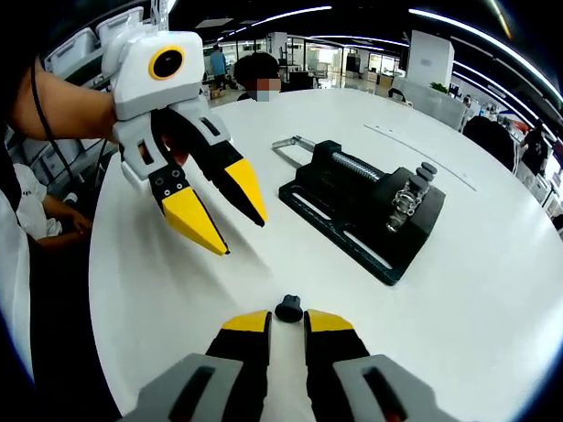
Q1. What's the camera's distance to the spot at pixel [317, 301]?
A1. 12.8cm.

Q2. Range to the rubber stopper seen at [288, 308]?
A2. 11.4cm.

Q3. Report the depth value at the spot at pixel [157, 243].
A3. 16.9cm.

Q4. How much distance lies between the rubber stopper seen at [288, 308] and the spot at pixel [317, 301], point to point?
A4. 2.6cm.

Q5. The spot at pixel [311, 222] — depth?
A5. 18.3cm.

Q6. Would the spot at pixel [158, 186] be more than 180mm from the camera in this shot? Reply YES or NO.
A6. NO.

